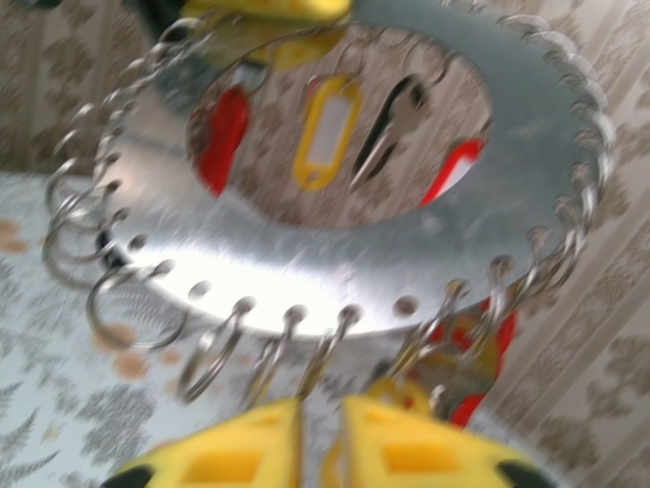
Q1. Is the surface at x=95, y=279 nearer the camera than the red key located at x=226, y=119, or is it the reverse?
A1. the red key located at x=226, y=119

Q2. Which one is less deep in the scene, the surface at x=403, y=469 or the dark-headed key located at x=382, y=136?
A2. the surface at x=403, y=469

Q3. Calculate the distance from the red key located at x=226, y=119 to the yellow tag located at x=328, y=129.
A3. about 4.5 cm

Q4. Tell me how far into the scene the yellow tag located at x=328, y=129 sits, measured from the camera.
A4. about 18.6 cm

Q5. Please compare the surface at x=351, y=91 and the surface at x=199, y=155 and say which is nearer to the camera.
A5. the surface at x=199, y=155

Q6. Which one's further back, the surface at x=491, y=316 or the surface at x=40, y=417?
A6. the surface at x=40, y=417

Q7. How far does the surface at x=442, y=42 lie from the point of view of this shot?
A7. about 13.6 cm

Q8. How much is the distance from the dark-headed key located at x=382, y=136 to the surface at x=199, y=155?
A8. about 7.3 cm

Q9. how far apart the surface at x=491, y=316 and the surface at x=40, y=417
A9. about 36.5 cm

